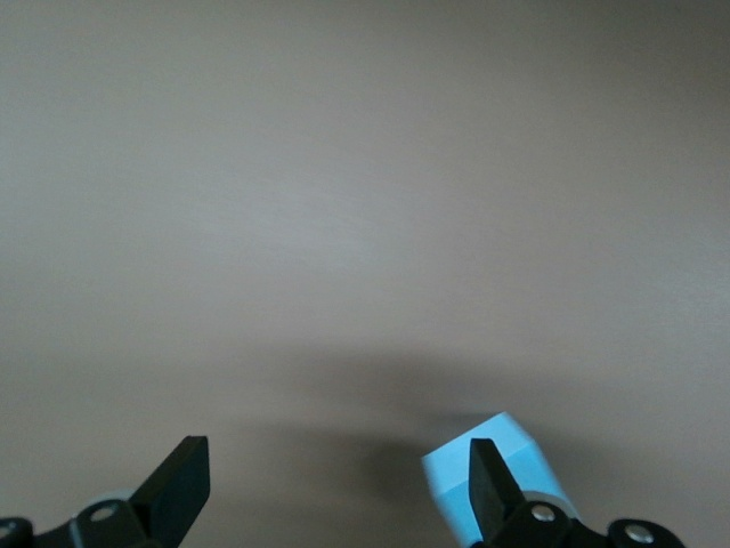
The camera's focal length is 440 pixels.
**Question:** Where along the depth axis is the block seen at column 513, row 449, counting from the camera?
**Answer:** about 0.275 meters

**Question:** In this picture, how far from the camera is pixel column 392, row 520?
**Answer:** about 0.306 meters

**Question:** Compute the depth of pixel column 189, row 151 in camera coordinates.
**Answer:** about 0.306 meters

